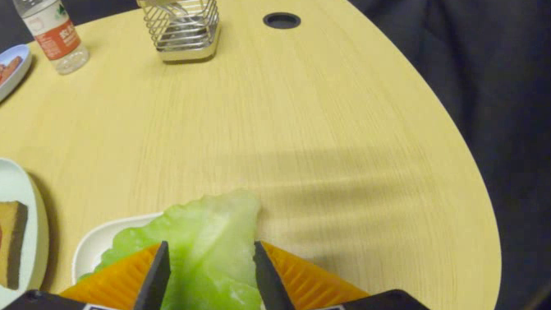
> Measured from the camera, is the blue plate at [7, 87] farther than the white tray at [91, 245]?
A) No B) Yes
B)
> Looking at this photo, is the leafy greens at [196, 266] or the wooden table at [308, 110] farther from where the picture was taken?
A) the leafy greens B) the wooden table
B)
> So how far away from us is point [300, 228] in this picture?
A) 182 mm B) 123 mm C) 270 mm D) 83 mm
A)
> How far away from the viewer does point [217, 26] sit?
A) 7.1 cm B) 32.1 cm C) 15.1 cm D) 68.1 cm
B)
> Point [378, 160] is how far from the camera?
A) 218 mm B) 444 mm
A)
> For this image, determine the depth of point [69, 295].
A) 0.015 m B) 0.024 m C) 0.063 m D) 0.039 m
C)
